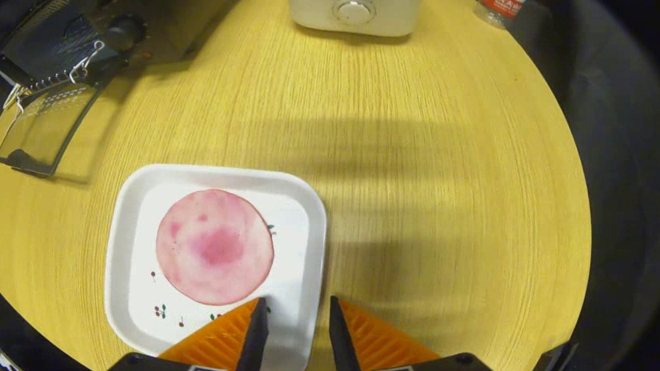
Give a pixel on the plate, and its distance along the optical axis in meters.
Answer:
[138,303], 0.126 meters

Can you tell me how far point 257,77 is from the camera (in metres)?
0.193

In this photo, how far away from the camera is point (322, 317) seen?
0.429 feet

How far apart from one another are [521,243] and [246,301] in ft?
0.654

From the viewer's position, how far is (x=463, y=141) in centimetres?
17.2

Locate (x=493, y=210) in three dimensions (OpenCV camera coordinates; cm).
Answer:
(11.7, 1.9, 15.6)

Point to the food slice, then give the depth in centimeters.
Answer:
[215,246], 14.2 centimeters

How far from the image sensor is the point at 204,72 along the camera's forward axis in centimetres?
20.1

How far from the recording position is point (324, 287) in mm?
139

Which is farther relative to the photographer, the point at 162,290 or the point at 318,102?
the point at 318,102

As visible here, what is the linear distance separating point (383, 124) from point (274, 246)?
119mm

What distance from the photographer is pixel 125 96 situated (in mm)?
198

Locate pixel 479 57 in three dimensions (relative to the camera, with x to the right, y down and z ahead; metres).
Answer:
(0.176, -0.169, 0.220)

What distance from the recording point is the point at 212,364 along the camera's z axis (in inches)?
2.60

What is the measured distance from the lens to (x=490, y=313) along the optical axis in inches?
5.20

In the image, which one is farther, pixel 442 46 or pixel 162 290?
pixel 442 46

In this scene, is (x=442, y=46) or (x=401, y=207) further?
(x=442, y=46)

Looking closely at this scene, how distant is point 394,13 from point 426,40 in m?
0.059

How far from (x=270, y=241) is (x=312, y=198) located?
0.127 feet
